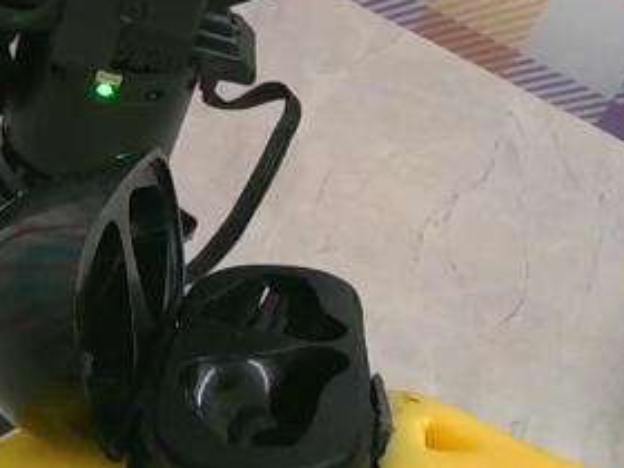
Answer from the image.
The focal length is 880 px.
Depth to the surface at (504, 114), please. No need to be exact. Write numbers in words.
Sixty-five centimetres
Which one is closer to the lens, the surface at (471, 248) or the surface at (190, 16), in this image?
The surface at (190, 16)
need distance the surface at (190, 16) to the surface at (471, 248)
No need to be exact. Write numbers in words.
Thirty-seven centimetres
Is the surface at (88, 235) nearer to the camera than the surface at (598, 186), or the other way round?
The surface at (88, 235)
How far is the surface at (388, 181) located from the surface at (504, 114)? No need to be exact. Write numbers in words.
Fourteen centimetres
How far are the surface at (598, 186) and the surface at (88, 235) from each other? No need to be exact. Write numbers in words.
Sixty centimetres
Distance of the surface at (103, 322) from the lens? No need to be exact. Write numbers in words.
Eight centimetres
